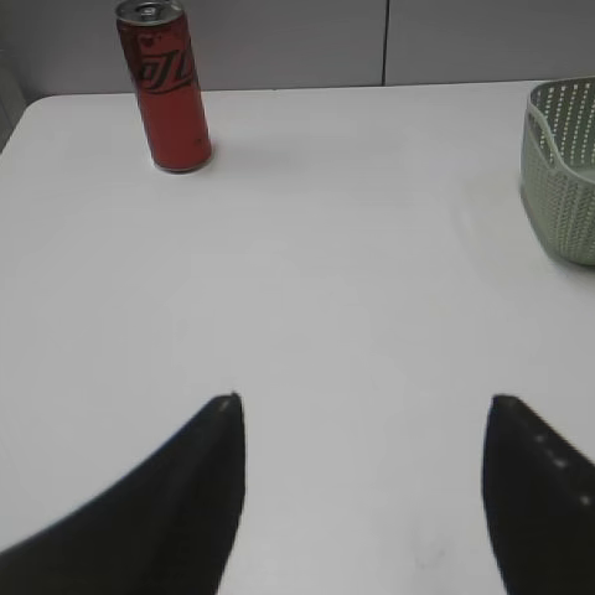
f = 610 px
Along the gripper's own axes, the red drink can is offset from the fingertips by 0.156 m left, 0.043 m up and 0.419 m forward.
